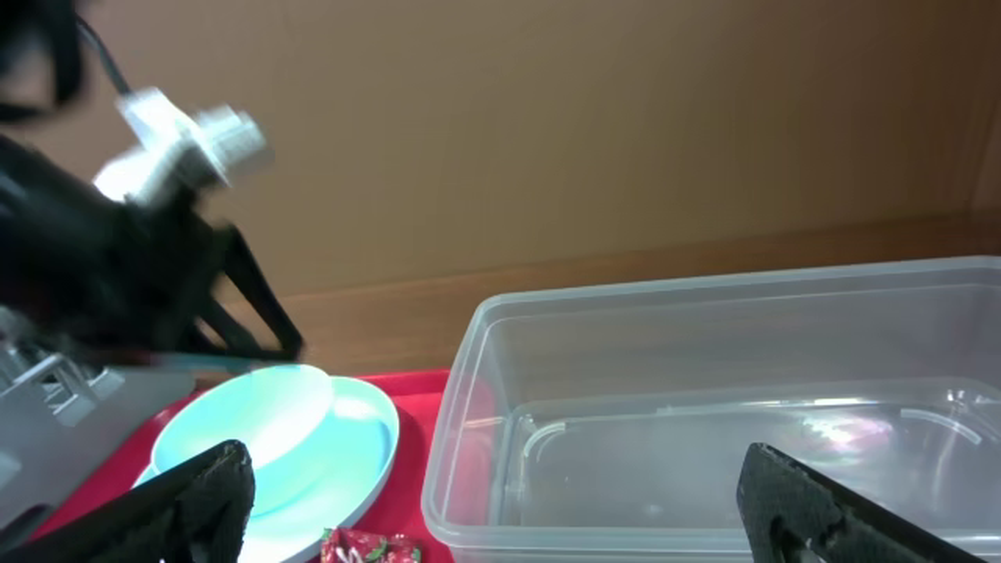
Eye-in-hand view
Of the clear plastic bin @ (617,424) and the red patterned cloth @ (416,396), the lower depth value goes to the clear plastic bin.
